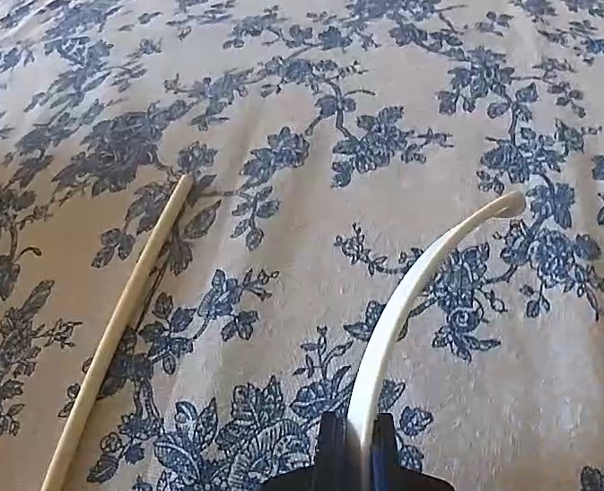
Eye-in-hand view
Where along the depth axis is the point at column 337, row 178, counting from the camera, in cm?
Looks like 21 cm.
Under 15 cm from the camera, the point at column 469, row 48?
No.
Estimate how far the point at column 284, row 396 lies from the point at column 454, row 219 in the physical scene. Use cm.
The distance is about 9 cm.
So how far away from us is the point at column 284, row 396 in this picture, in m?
It's roughly 0.15 m from the lens.
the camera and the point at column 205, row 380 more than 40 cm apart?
No.
